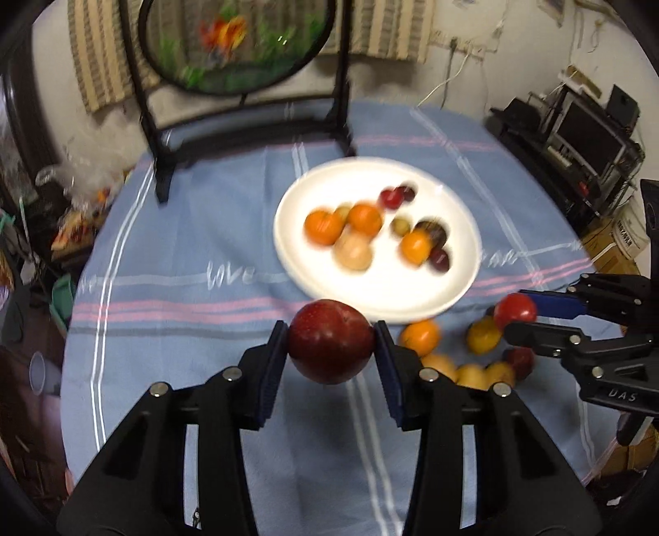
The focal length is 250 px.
Given the black chair near (246, 128) and the dark red apple near (330, 346), the farther one from the lens is the black chair.
Given the white plate near (461, 230) and the point at (332, 304), the farther one from the lens is the white plate near (461, 230).
Given the table near (185, 205) and the point at (437, 378), the farther one from the lens is the table near (185, 205).
Given the point at (306, 280) and the point at (199, 90), the farther one from the lens is the point at (199, 90).
